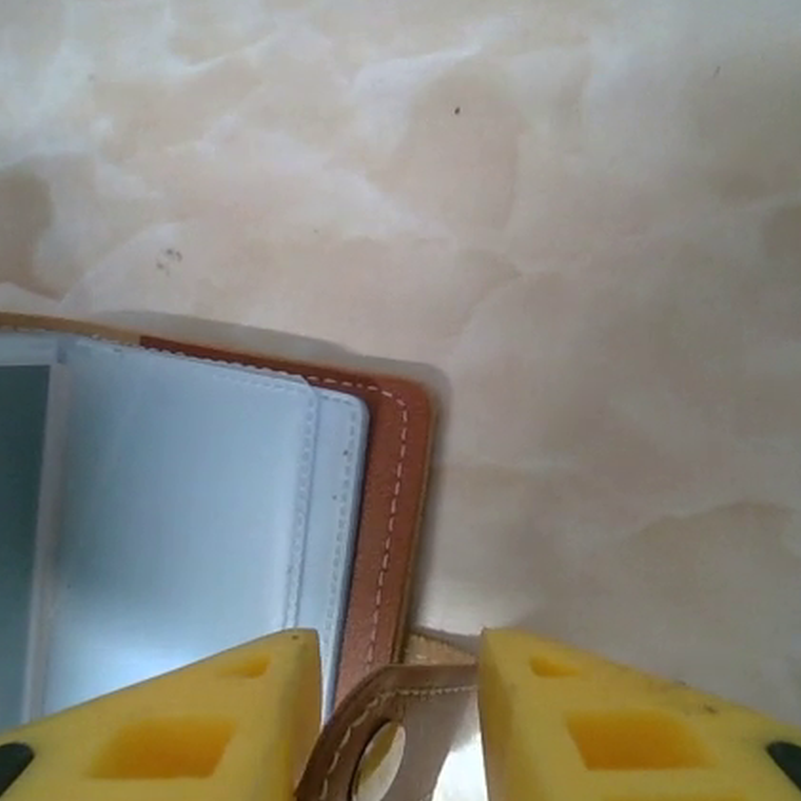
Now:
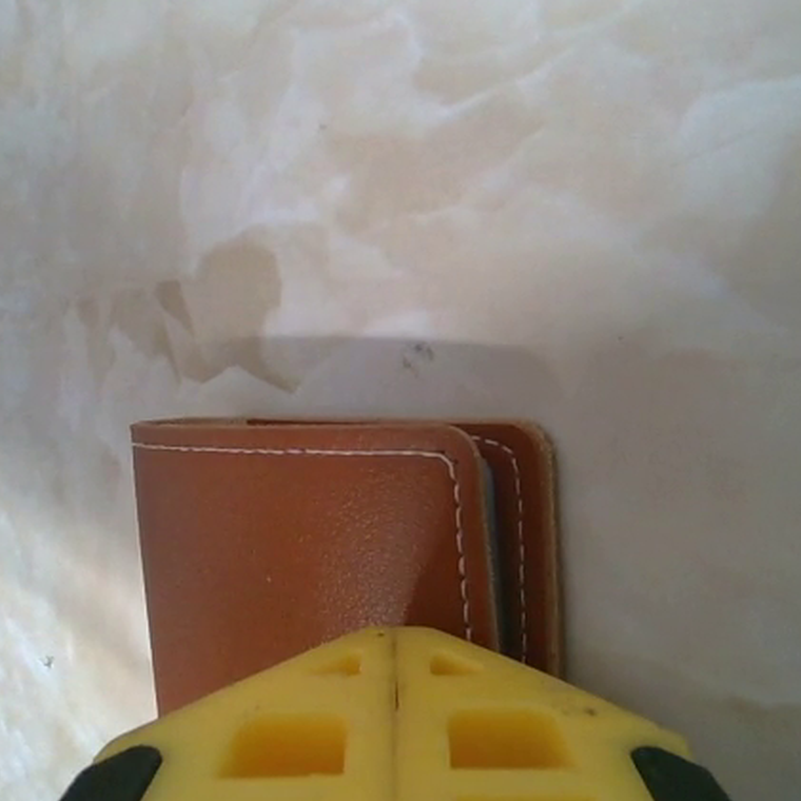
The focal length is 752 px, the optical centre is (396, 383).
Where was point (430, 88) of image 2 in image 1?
[181, 51]
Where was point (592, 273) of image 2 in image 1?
[296, 187]
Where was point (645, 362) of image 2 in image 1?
[331, 248]
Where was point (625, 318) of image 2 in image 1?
[318, 218]
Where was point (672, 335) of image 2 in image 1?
[348, 228]
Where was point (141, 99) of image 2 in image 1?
out of view
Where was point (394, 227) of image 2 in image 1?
[151, 158]
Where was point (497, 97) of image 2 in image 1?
[231, 60]
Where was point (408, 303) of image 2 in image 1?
[161, 217]
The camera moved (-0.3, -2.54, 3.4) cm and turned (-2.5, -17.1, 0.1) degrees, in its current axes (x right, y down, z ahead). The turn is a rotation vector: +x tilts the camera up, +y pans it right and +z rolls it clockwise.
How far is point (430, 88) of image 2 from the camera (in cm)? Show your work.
Same point in image 1: (181, 51)
Lens distortion: small
Without the rotation = (181, 51) rotated by (2.5, 17.1, -0.1) degrees = (409, 25)
Parallax in y = 25 - 88 = -63 px
Pixels from centre = 25 - 383 = -358 px
Depth = (focal length * move down - pixels from centre * move ahead) / parallax = (752 * (-2.54) - (-358) * 3.4) / (-63) = (-1910.08 - (-1217.2)) / (-63) = -692.88 / (-63) = 11.0 cm
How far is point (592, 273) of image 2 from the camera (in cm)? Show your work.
Same point in image 1: (296, 187)
Lens distortion: small
Without the rotation = (296, 187) rotated by (2.5, 17.1, -0.1) degrees = (522, 150)
Parallax in y = 150 - 273 = -123 px
Pixels from centre = 150 - 383 = -233 px
Depth = (focal length * move down - pixels from centre * move ahead) / parallax = (752 * (-2.54) - (-233) * 3.4) / (-123) = (-1910.08 - (-792.2)) / (-123) = -1117.88 / (-123) = 9.1 cm
